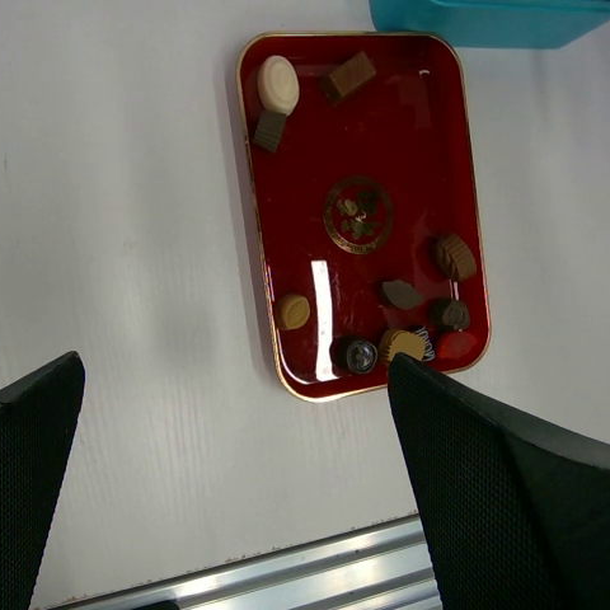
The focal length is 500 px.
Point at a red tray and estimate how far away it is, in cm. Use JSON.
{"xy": [393, 140], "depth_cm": 35.7}
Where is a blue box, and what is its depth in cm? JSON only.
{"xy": [512, 24], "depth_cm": 34.6}
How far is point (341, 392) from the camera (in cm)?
33.1
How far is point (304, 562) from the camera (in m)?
0.345
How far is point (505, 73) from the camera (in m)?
0.384
